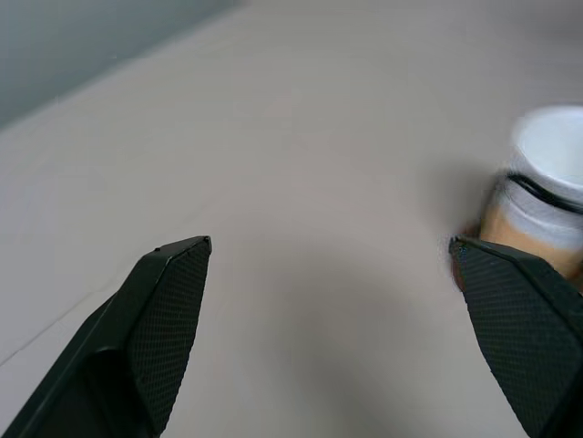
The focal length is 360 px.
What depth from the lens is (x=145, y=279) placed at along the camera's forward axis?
7.0 cm

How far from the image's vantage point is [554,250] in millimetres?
224

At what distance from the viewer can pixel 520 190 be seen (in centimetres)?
21.5

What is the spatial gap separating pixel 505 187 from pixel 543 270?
0.186 metres

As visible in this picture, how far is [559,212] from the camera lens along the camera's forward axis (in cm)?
20.1

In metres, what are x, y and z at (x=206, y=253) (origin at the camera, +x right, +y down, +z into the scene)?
(-0.023, 0.009, 0.100)

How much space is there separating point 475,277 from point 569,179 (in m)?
0.151

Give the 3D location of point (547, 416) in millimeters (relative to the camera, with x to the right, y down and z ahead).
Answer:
(46, 35, 64)

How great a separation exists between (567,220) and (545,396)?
0.181 metres

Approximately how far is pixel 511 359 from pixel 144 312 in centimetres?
7.3

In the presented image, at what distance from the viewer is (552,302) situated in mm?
63

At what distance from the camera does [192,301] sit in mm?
87

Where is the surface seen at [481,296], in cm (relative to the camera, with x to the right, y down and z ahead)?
(4.6, 1.8, 8.7)

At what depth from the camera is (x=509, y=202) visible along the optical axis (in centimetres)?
22.9

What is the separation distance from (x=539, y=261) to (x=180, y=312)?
7.7 cm

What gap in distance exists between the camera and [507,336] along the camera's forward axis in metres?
0.075

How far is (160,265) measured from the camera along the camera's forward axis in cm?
7.3
